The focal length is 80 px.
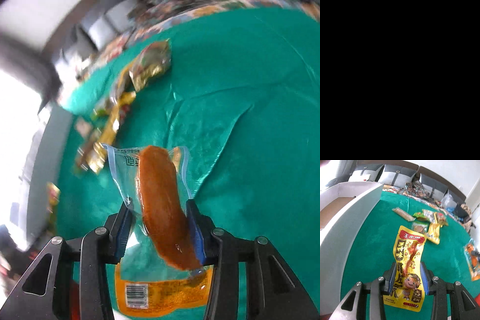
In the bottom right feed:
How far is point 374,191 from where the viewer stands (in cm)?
23.5

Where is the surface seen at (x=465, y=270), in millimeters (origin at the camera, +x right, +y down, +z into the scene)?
(304, 142, 231)

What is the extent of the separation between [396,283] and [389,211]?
0.968 ft

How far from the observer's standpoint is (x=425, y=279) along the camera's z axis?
0.074 meters

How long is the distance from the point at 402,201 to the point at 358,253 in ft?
1.346

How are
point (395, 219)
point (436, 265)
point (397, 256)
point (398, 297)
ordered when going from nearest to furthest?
point (398, 297), point (397, 256), point (436, 265), point (395, 219)

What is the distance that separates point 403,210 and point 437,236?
0.699 feet

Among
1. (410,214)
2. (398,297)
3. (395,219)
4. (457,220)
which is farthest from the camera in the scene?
(457,220)

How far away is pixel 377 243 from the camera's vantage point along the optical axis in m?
0.204

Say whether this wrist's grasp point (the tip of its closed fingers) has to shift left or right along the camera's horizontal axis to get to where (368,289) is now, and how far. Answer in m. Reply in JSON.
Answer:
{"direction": "left", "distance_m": 0.048}

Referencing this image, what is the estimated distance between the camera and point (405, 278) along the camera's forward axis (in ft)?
0.376

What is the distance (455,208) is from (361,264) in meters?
1.617

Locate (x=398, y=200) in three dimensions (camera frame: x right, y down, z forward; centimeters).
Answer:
(-1.1, -24.7, 43.8)

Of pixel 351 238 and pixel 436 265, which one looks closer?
pixel 351 238

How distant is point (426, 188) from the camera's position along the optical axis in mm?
1020

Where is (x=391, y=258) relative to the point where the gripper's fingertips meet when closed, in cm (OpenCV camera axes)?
(-3.4, 0.4, 6.0)

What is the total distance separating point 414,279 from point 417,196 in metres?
1.046

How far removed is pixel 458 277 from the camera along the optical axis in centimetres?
20.0

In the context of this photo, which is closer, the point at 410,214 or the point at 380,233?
the point at 380,233

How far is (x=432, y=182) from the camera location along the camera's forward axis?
96.4 cm

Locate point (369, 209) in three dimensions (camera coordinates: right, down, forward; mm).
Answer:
(-121, -121, 265)

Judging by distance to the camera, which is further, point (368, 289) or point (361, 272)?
point (361, 272)

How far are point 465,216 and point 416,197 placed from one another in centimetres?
106.0

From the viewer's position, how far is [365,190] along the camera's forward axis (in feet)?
1.021

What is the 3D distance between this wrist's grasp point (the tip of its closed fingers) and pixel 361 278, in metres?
0.106

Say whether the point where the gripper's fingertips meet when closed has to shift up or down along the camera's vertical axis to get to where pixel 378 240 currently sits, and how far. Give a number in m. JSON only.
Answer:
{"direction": "up", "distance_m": 0.041}

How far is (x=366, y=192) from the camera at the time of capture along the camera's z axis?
0.588ft
